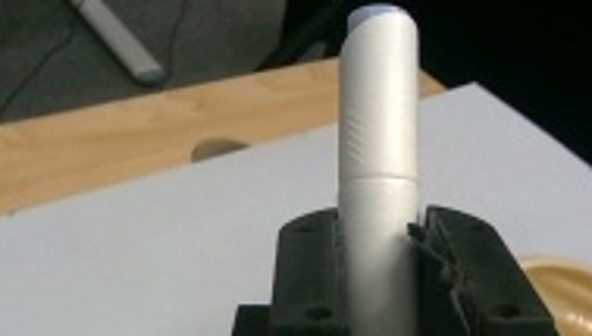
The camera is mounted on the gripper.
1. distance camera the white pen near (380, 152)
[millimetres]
90mm.
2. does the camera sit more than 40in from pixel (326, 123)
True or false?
False.
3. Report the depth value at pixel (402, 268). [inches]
3.5in.
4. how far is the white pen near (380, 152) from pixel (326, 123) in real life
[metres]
0.442m.
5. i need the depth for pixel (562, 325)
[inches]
11.0in.
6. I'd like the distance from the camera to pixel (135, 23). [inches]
73.5in.
